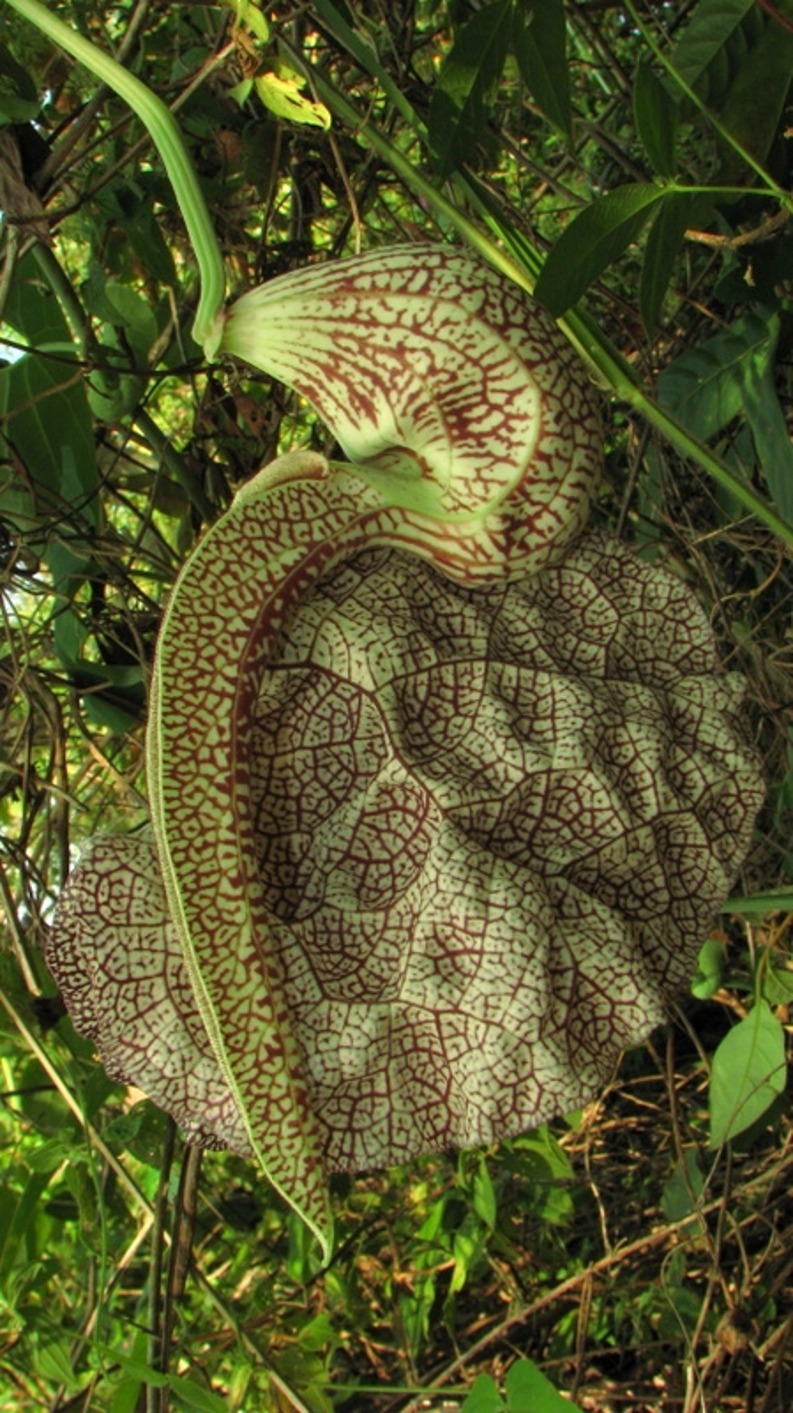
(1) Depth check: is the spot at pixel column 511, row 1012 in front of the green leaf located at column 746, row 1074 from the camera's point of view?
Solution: yep
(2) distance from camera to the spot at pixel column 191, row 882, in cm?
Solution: 27.2 cm, roughly.
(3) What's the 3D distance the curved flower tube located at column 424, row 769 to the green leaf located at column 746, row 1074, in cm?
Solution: Roughly 12.9 cm.
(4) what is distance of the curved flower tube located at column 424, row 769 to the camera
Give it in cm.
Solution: About 28.8 cm from the camera.
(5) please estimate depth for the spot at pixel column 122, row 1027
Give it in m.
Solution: Its depth is about 0.284 m.
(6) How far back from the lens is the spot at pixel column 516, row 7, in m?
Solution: Estimated at 0.329 m.
